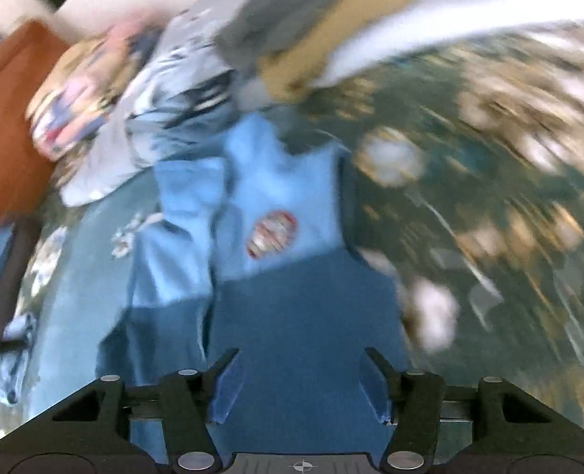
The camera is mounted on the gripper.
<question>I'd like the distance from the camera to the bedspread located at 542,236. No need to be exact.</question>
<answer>About 23 cm.</answer>
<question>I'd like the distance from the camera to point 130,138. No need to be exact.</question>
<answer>About 62 cm.</answer>
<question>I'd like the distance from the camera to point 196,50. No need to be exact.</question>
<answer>About 50 cm.</answer>
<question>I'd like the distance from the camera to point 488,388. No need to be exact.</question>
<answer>About 8 cm.</answer>
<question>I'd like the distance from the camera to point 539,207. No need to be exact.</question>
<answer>About 24 cm.</answer>
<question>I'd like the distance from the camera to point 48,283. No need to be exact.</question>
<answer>About 69 cm.</answer>
